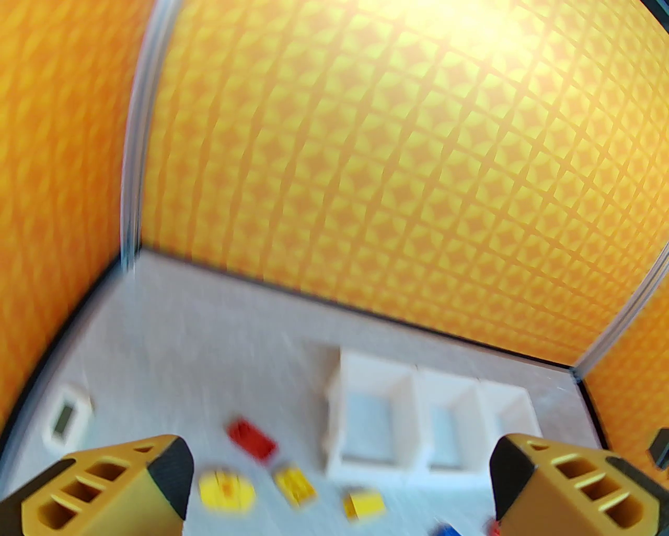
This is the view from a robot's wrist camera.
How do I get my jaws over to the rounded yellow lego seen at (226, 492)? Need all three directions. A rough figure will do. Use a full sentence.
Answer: In gripper coordinates, the offset from the fingertips to the rounded yellow lego seen at (226, 492) is 11 centimeters to the left, 27 centimeters down and 12 centimeters forward.
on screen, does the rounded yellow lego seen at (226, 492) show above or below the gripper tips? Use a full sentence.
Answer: The rounded yellow lego seen at (226, 492) appears below the gripper tips in the image.
